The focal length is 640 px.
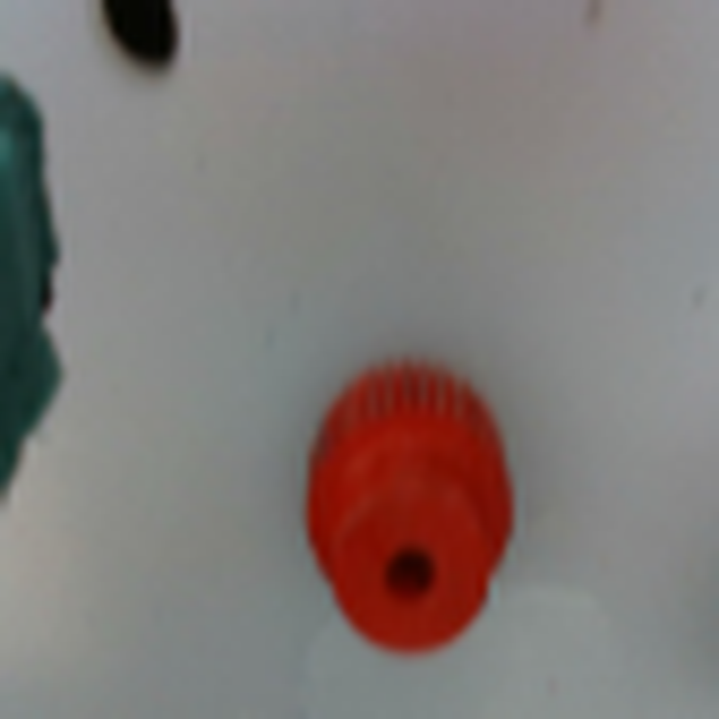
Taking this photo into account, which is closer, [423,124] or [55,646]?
[423,124]

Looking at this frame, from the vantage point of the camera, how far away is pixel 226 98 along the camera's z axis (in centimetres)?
20.0

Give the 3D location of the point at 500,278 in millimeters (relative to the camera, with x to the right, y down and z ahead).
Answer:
(47, -28, 214)

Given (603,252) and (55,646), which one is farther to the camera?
(55,646)

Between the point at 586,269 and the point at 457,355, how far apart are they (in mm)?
54

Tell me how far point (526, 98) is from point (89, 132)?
15.0 cm

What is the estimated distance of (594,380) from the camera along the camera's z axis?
22.2 cm

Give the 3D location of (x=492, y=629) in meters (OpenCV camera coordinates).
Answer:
(0.056, 0.115, 0.259)

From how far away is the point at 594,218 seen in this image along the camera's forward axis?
0.20 m

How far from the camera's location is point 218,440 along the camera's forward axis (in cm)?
24.0

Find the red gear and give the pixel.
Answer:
(406, 483)

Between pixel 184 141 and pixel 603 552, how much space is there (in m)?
0.22

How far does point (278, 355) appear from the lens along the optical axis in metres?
0.23

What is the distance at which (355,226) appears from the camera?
0.21 m

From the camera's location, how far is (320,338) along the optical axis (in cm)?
22.7

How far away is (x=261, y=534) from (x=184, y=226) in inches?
4.88

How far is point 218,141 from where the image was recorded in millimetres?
205
